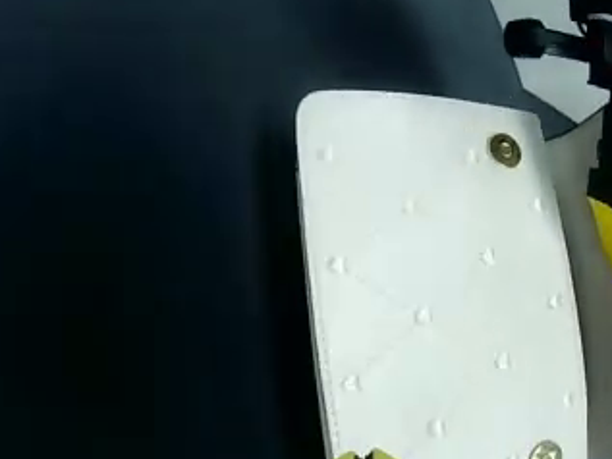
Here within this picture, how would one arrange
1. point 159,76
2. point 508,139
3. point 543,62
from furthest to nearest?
point 543,62 → point 159,76 → point 508,139

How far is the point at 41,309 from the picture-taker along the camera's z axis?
0.147m

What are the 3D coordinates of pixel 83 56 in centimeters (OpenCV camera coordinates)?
(-12.2, -9.8, 18.7)

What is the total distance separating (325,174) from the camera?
15.9 centimetres

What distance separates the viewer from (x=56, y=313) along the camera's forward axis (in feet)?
0.494

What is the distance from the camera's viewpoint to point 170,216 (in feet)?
0.614

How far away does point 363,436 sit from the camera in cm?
12.6

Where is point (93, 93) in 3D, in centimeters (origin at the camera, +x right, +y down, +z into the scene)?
(-11.1, -7.4, 18.5)

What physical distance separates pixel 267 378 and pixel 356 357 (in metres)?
0.065

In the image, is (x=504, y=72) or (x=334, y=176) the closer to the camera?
(x=334, y=176)

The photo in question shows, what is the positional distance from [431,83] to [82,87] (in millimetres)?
255

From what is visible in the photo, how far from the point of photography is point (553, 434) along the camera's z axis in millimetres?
141

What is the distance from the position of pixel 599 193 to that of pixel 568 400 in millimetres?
97

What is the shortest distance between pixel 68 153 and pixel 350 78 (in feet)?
0.603

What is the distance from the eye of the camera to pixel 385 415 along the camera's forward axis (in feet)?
0.430

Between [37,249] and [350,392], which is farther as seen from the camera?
[37,249]

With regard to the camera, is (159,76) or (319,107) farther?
(159,76)

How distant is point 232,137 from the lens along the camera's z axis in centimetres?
21.4

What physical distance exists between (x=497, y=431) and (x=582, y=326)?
8.8cm

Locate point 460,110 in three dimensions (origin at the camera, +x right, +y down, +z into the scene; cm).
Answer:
(7.1, -5.9, 18.0)

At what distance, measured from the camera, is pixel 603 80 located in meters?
0.131

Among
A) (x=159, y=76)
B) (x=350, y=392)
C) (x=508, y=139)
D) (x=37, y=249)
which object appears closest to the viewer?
(x=350, y=392)

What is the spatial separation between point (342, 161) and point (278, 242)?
64 mm
